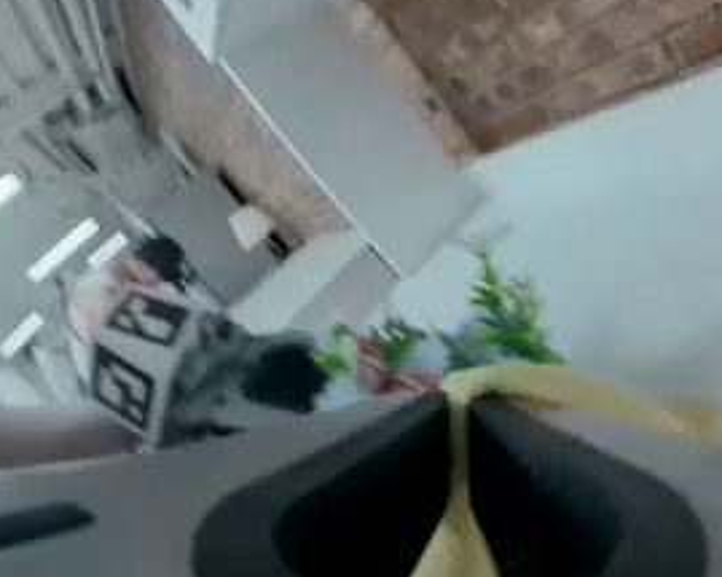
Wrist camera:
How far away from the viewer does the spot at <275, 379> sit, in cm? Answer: 33.4 centimetres.
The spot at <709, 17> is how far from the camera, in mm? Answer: 292 millimetres.
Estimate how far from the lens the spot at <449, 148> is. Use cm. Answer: 86.0 centimetres.
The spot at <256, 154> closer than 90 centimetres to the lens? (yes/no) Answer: No.
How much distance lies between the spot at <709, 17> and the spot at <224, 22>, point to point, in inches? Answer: 25.8 inches.
